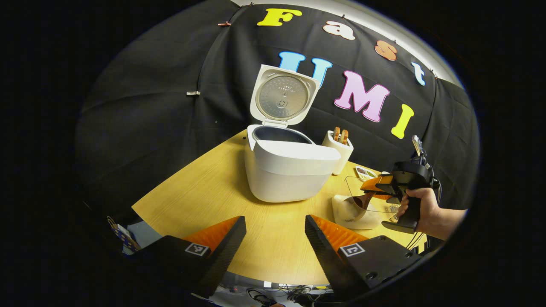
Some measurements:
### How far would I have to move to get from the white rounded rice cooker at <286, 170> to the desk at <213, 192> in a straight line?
Around 0.216 metres.

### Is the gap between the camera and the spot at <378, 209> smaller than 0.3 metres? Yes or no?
no

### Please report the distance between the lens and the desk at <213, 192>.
About 0.340 metres.

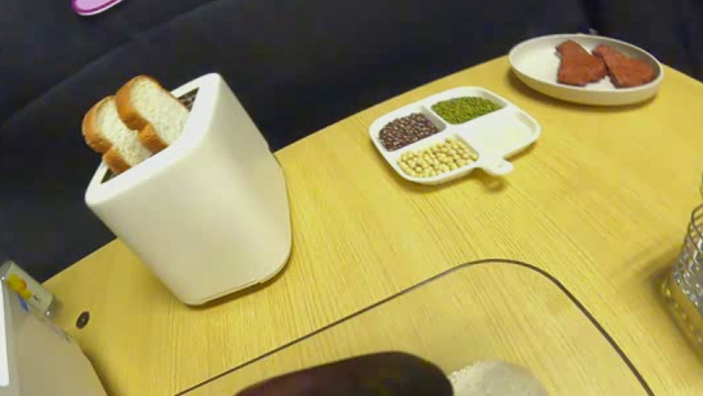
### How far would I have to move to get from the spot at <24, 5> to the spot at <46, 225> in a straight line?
Around 0.423 metres.

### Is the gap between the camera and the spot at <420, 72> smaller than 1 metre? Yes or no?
yes

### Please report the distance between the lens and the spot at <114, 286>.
About 0.462 metres.

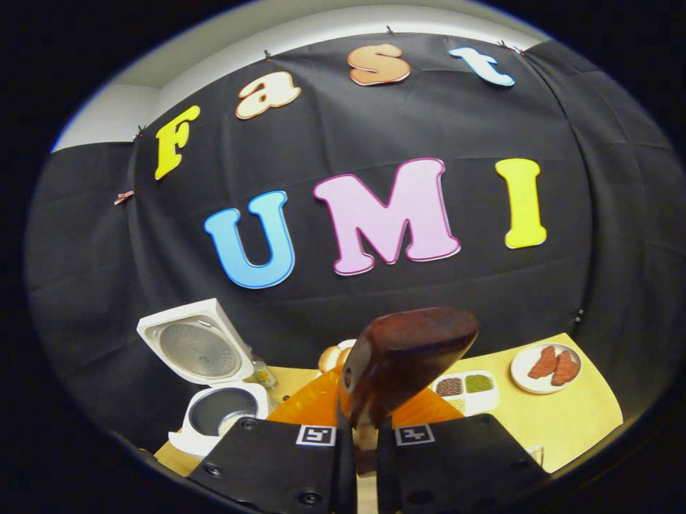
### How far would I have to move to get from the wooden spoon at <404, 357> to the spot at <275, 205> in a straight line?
Around 0.669 metres.

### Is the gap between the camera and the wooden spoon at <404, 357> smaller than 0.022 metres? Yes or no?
no

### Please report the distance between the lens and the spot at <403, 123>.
About 0.539 metres.

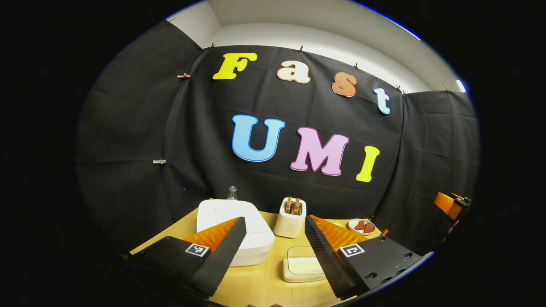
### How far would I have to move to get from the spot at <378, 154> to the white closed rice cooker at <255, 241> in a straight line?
Around 0.992 metres.

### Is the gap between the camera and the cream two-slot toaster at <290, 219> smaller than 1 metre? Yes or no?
yes

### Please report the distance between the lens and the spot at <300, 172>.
About 0.819 metres.

